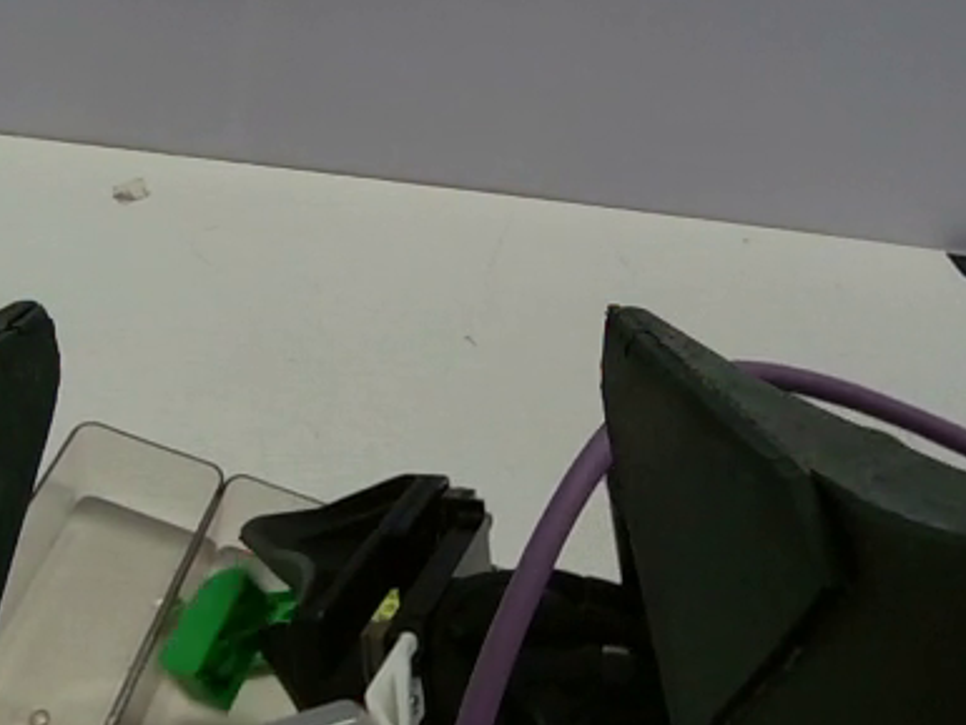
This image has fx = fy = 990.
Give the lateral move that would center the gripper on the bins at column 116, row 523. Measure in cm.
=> 12.2 cm to the left
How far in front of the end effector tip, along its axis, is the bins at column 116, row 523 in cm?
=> 11.8 cm
